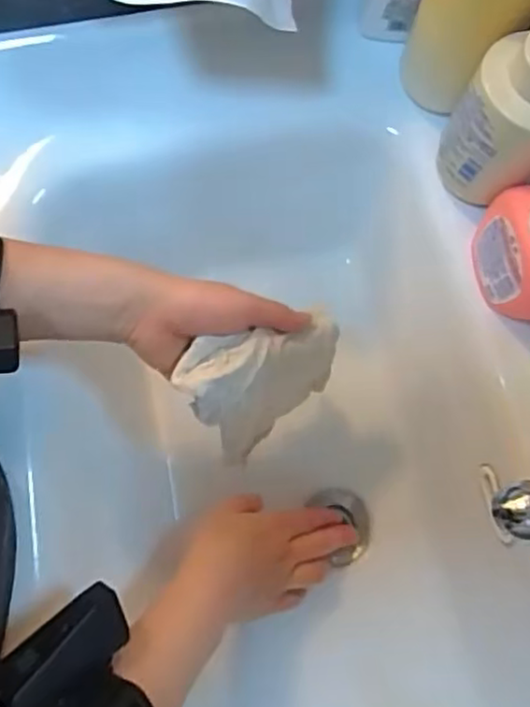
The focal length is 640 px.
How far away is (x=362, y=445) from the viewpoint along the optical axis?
620 millimetres

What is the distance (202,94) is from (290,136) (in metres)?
0.084

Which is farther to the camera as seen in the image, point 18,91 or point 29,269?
point 18,91

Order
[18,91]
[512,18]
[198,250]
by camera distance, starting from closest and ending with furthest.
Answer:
[512,18] → [18,91] → [198,250]

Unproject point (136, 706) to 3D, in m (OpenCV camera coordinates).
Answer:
(-0.070, 0.188, 0.394)

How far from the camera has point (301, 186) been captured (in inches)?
22.06

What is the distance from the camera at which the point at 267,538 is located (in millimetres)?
525

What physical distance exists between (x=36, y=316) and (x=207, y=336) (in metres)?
0.108

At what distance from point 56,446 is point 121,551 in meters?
0.090

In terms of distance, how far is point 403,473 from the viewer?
611 millimetres

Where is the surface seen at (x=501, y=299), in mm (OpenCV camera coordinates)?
(170, -40, 463)

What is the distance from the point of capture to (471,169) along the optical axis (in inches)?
17.52

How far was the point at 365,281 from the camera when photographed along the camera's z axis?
0.604 meters

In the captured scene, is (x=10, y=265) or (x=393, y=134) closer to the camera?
(x=10, y=265)

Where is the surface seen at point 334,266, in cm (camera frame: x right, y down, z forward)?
(6.6, -8.4, 60.6)

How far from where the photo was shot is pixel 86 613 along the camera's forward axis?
1.292 feet

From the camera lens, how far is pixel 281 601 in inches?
21.69

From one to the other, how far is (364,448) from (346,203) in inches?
8.93

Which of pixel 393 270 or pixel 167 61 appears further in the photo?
pixel 393 270

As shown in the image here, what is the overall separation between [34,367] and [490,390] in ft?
1.262

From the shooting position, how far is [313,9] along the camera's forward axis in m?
0.534

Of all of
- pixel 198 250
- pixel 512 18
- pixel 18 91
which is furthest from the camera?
pixel 198 250

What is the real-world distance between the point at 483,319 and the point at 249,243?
0.730ft
